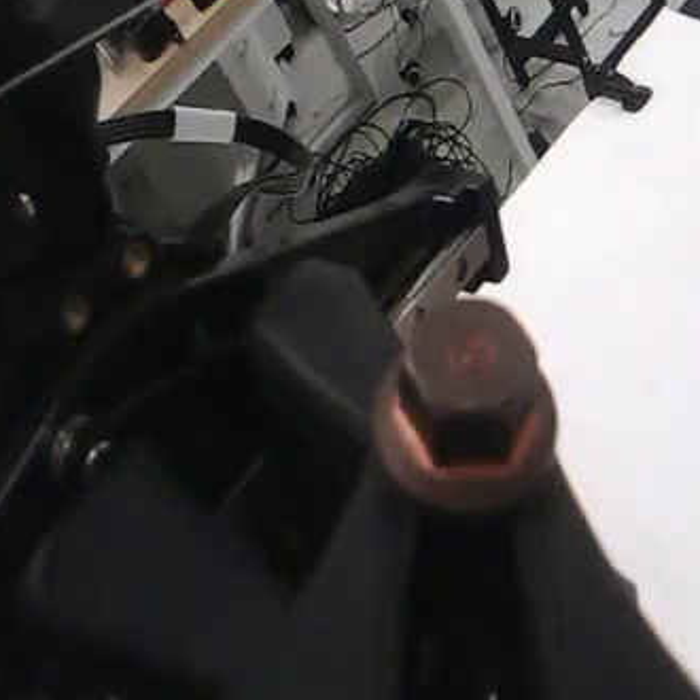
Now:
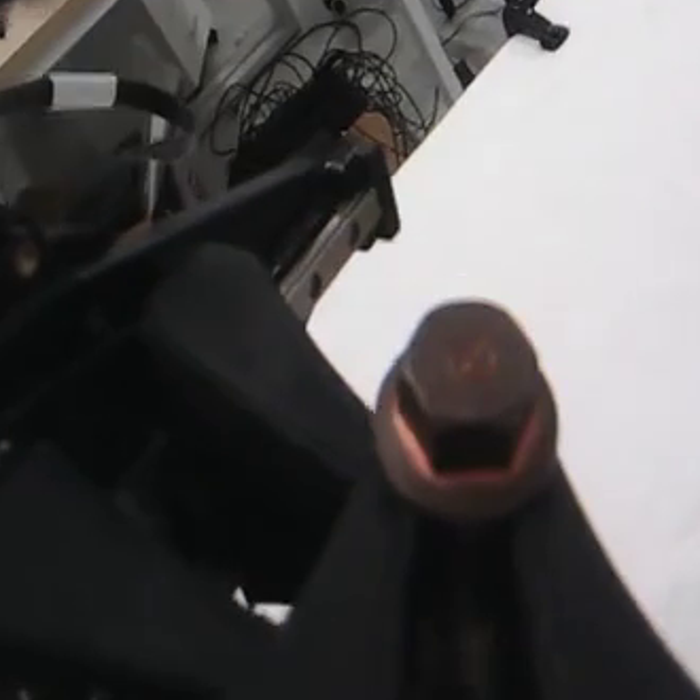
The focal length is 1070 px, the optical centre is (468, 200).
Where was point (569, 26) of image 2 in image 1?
[652, 88]
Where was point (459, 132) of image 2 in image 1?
[540, 194]
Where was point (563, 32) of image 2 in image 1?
[646, 93]
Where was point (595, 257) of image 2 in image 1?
[683, 321]
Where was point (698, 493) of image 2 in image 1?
out of view
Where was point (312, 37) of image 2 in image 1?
[388, 108]
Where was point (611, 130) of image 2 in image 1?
[699, 190]
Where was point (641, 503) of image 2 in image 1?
out of view
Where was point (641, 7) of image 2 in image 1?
out of view
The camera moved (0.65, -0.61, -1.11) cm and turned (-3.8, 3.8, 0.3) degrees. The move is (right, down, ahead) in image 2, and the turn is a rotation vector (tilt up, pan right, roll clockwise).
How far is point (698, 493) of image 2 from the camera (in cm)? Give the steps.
Match in image 1: out of view, so can't triangulate
Depth by eye ≈ 46.5 cm
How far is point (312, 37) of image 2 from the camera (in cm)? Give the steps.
Match in image 1: (388, 108)
Lens distortion: small
Corrected for the turn = (388, 108) rotated by (3.8, -3.8, -0.3) degrees = (315, 36)
Parallax in x = 315 - 312 = 3 px, too small to triangulate
Depth by eye ≈ 222.1 cm
